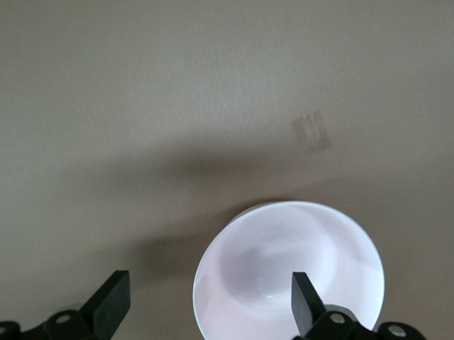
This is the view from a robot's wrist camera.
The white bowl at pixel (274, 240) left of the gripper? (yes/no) No.
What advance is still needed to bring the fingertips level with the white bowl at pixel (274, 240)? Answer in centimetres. Approximately 4.5 centimetres.
